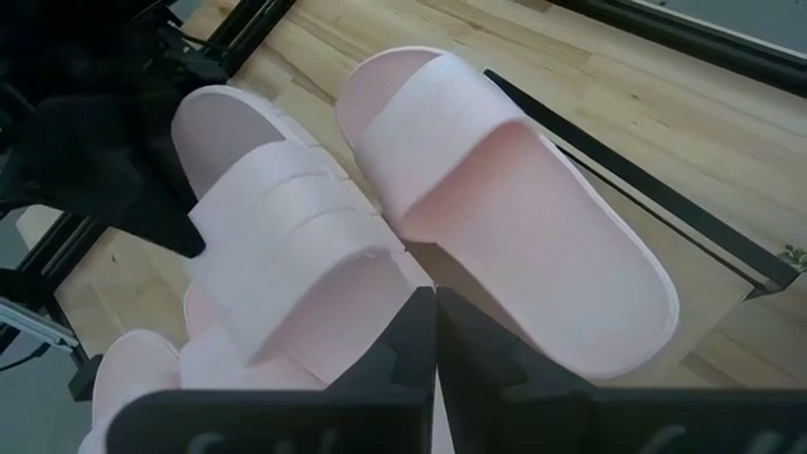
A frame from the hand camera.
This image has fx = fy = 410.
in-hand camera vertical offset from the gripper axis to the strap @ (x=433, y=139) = up by 2.0 cm
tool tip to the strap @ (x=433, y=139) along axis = 15.1 cm
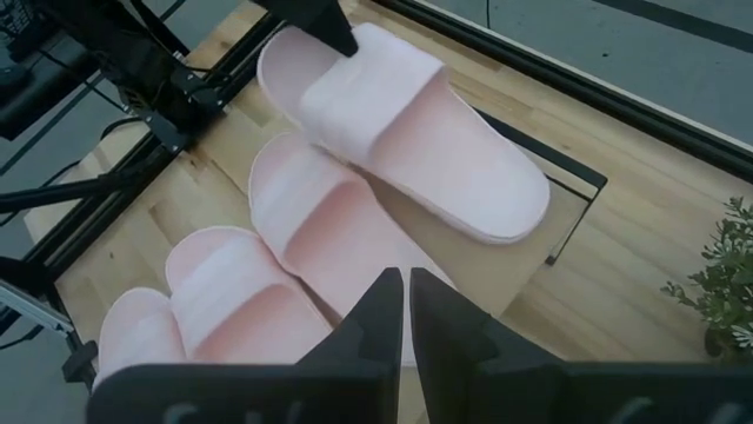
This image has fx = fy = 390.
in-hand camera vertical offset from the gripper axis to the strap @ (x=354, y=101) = up by 3.4 cm
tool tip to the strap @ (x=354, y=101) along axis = 19.3 cm
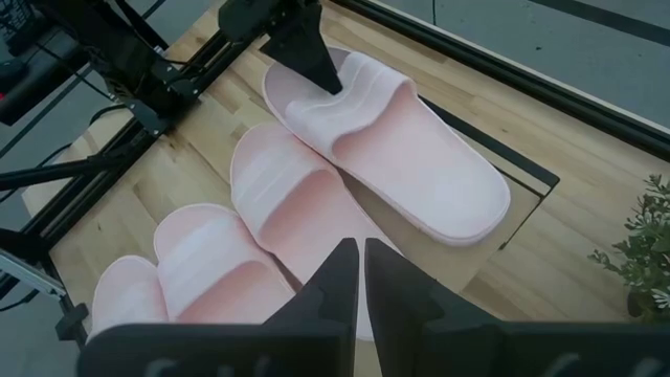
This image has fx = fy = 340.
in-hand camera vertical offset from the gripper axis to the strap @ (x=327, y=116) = up by 0.6 cm
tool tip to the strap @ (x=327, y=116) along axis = 23.3 cm
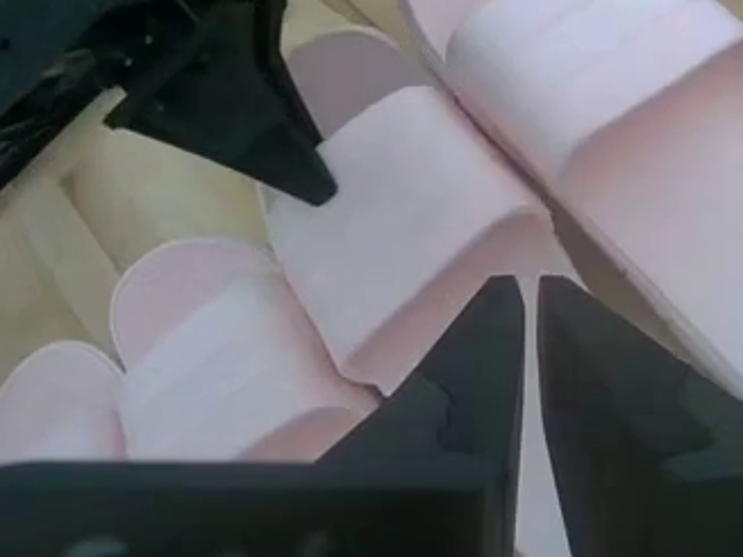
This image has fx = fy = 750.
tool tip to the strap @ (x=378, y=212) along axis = 15.5 cm
